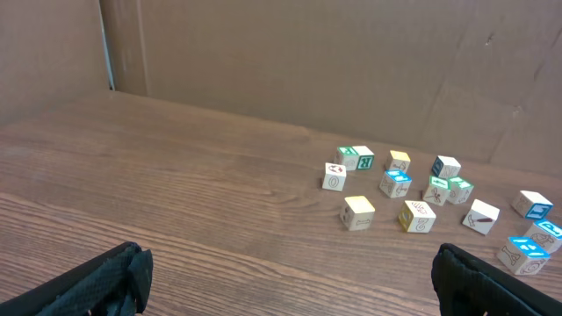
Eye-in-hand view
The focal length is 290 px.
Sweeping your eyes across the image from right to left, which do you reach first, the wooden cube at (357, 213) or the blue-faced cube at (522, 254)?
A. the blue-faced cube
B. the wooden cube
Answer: A
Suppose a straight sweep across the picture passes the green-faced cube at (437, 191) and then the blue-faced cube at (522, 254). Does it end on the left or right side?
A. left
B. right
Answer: B
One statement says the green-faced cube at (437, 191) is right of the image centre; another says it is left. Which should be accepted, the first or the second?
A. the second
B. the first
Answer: B
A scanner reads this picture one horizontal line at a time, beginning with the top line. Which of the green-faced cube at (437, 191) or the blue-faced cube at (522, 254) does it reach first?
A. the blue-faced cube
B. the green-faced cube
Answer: B
